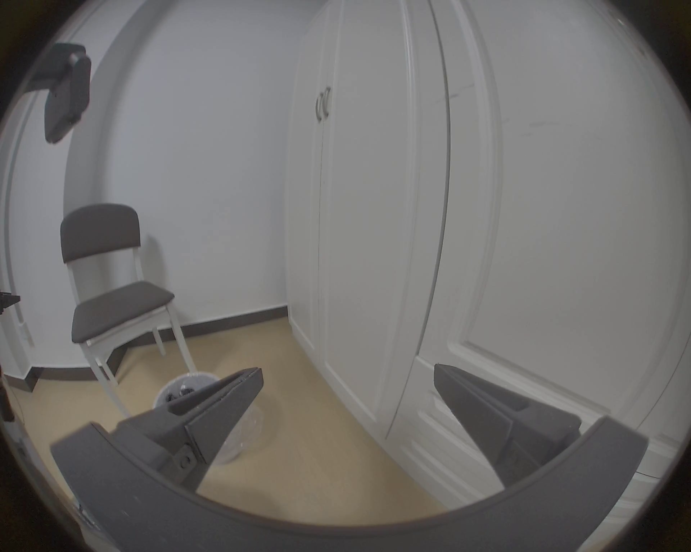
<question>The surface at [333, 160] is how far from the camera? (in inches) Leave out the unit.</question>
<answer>18.2</answer>
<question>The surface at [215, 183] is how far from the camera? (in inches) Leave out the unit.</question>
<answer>31.4</answer>
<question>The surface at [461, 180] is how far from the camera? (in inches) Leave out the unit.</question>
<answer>8.4</answer>
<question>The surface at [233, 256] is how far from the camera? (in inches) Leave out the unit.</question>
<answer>38.0</answer>
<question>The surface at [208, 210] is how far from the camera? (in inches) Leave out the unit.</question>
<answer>32.2</answer>
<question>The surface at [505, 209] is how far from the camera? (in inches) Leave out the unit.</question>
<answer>6.9</answer>
